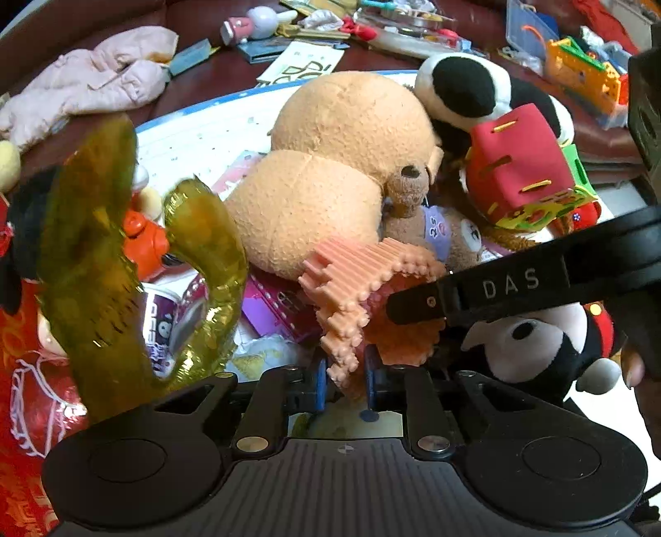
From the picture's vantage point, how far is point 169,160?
0.34 meters

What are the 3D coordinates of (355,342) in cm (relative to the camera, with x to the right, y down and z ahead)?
(0.5, 2.6, 13.2)

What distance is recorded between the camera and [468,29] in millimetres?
750

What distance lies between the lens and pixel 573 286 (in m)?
0.07

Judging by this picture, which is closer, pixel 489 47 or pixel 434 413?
pixel 434 413

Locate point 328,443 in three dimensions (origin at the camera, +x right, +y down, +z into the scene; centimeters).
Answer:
(-0.3, 3.5, 6.2)

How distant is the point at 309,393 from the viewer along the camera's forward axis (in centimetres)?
9.7

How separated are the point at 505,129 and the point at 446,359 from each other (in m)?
0.18

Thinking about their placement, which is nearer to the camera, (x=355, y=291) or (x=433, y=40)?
(x=355, y=291)

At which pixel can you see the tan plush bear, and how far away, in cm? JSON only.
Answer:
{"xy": [330, 165], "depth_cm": 18.8}

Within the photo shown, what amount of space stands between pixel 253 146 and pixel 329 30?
0.55 m

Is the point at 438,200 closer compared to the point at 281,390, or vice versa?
the point at 281,390

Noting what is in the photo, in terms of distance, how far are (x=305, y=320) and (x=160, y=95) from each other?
681mm

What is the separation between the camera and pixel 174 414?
0.218ft

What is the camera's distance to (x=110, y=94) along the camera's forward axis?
0.44 meters

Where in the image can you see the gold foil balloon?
(123, 264)

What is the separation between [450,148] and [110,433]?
0.29 metres

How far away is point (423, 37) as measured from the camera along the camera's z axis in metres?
0.62

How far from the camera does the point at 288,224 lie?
179mm
